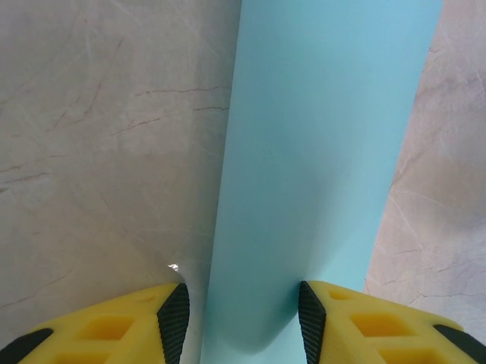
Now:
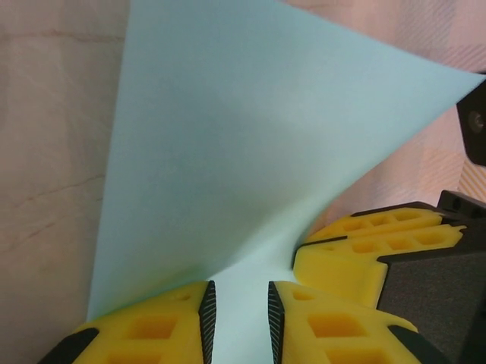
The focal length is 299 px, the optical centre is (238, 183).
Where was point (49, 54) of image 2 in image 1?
out of view
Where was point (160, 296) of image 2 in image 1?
on the gripper
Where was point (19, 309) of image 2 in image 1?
[122, 182]
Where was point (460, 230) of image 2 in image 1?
out of view
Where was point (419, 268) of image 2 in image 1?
out of view
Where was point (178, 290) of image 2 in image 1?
on the gripper
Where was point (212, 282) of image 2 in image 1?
on the gripper
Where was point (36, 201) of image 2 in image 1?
[150, 95]
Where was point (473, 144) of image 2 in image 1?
out of view
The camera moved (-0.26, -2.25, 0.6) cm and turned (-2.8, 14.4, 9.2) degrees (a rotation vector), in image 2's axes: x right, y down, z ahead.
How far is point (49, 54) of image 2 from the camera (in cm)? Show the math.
Same point in image 1: out of view, so can't triangulate
Depth by eye ≈ 5.2 cm
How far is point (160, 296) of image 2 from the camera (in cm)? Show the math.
Same point in image 1: it moves with the camera, so can't triangulate
Depth by eye ≈ 7.7 cm
